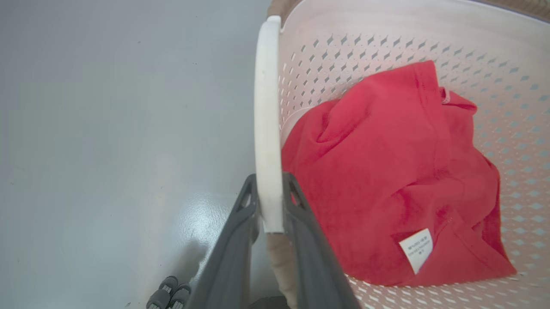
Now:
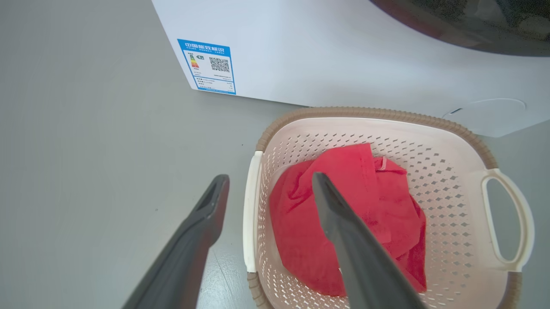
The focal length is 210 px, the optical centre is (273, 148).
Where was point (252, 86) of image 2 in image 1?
out of view
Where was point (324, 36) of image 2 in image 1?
out of view
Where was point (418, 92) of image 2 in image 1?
out of view
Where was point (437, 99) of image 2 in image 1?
out of view
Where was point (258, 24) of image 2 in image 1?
out of view
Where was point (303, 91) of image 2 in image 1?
out of view
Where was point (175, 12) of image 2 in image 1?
out of view
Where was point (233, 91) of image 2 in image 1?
out of view
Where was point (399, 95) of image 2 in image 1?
out of view
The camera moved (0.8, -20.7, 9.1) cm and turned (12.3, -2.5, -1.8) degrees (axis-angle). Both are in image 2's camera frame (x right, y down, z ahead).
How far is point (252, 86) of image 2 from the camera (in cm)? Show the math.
Match in image 1: out of view, so can't triangulate
Depth by eye: about 34.0 cm
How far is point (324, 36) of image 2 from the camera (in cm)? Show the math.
Match in image 1: out of view, so can't triangulate
Depth by eye: about 22.5 cm
